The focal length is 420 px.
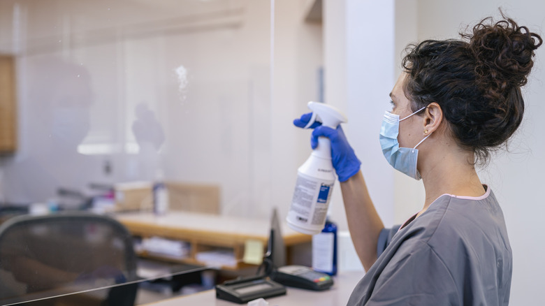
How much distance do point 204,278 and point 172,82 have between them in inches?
44.4

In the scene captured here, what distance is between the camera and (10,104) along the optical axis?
338 centimetres

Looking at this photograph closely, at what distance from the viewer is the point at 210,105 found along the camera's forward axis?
2.47 metres

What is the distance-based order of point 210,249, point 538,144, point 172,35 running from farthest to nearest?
point 172,35 > point 210,249 > point 538,144

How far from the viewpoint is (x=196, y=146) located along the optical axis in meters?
2.63

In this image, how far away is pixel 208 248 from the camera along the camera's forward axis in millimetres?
2340

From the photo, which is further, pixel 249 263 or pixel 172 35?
pixel 172 35

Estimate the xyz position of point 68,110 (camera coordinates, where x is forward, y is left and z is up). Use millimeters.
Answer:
(2123, 1025, 216)

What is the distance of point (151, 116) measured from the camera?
1.67 meters

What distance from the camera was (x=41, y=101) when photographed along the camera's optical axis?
120 inches

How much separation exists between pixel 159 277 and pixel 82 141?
671 mm

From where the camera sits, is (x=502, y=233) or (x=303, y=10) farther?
(x=303, y=10)

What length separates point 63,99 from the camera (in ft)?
8.20

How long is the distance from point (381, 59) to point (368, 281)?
802mm

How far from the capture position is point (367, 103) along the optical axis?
4.67 ft

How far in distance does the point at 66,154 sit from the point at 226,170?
1.19 meters

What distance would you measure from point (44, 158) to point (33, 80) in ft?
2.13

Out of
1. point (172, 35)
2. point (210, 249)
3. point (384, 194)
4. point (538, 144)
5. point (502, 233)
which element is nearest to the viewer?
point (502, 233)

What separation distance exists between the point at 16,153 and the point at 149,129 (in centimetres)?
254

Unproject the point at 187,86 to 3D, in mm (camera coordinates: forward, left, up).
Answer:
(1604, 323, 251)

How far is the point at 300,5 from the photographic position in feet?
9.01

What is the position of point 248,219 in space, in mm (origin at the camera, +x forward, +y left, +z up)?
(2430, 139, -384)

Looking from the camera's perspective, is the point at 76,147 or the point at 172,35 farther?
the point at 172,35
